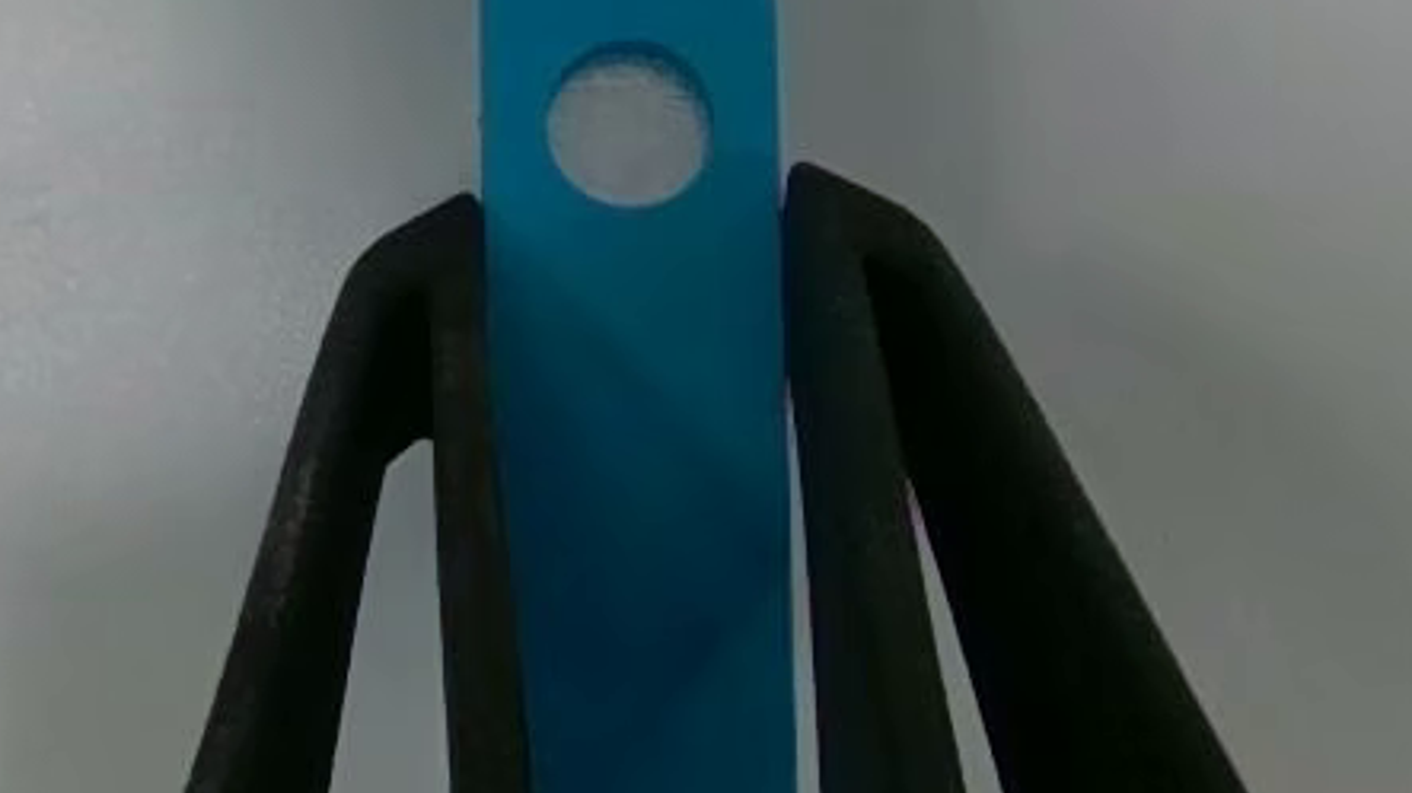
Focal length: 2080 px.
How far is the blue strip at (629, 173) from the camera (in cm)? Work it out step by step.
True size ≈ 1.9 cm
Opposite edges: (479, 178), (784, 169)
Apparent size = √((784 - 479)² + (178 - 169)²) = 305 px
Distance = focal length · true size / apparent size = 2080 · 1.9 / 305 = 13.0 cm
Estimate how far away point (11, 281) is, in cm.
14.3
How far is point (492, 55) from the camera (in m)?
0.128
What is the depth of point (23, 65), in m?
0.144
